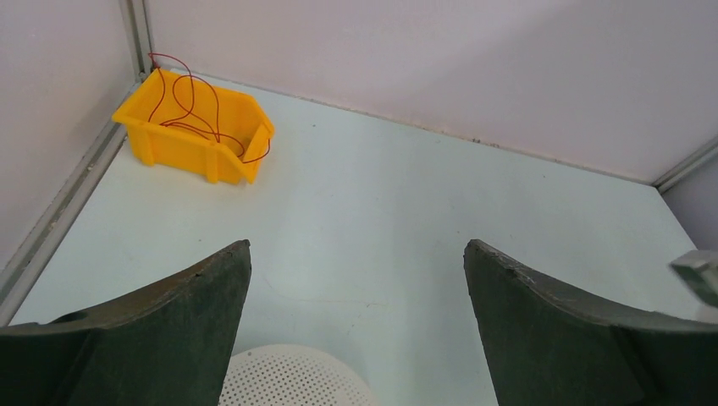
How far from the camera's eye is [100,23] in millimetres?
509

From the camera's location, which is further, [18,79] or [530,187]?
[530,187]

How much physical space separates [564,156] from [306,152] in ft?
1.99

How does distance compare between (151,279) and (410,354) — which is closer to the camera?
(151,279)

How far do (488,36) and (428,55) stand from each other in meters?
0.11

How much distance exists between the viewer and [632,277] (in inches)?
25.66

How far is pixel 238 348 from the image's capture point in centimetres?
39.6

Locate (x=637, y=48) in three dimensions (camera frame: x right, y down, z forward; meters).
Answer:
(0.490, -0.275, 0.640)

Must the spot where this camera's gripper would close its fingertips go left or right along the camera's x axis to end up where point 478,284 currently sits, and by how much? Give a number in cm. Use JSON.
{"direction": "right", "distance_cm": 4.4}

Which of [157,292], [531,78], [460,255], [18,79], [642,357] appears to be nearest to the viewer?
[642,357]

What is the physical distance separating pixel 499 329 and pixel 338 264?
0.39 m

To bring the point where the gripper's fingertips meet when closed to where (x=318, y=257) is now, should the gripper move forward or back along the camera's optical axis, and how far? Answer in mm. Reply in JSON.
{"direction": "forward", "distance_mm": 345}

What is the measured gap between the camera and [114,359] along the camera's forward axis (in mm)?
67

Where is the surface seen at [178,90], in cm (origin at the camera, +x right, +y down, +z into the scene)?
(-26.0, -16.0, 51.3)

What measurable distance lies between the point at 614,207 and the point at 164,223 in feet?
2.78

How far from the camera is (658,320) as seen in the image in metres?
0.07

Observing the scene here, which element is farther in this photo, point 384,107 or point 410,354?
point 384,107

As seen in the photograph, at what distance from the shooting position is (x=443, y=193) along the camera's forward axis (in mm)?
644

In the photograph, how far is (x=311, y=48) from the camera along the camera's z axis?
0.64 m

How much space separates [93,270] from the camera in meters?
0.40

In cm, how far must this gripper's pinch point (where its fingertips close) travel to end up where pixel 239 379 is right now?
24.2

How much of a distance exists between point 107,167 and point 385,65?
1.551ft

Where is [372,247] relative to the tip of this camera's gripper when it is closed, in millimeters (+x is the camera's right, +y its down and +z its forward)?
(17, 45, 381)

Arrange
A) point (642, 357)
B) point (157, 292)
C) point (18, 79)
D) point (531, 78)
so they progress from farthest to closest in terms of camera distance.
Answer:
point (531, 78) → point (18, 79) → point (157, 292) → point (642, 357)

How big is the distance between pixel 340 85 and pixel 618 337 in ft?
2.25

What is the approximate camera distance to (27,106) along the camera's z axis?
405 millimetres

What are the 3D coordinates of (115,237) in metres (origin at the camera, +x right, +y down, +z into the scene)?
(-0.293, 0.040, 0.431)
